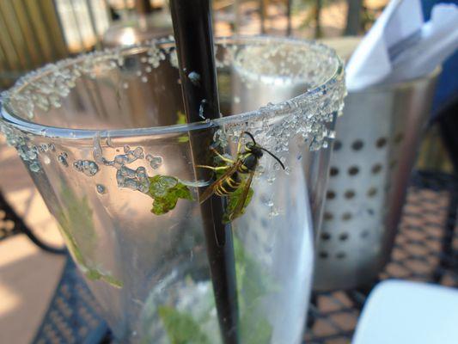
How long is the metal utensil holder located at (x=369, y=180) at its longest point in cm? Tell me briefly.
Probably 13.0 centimeters.
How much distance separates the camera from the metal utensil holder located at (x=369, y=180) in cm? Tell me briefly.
Approximately 33.6 centimeters.
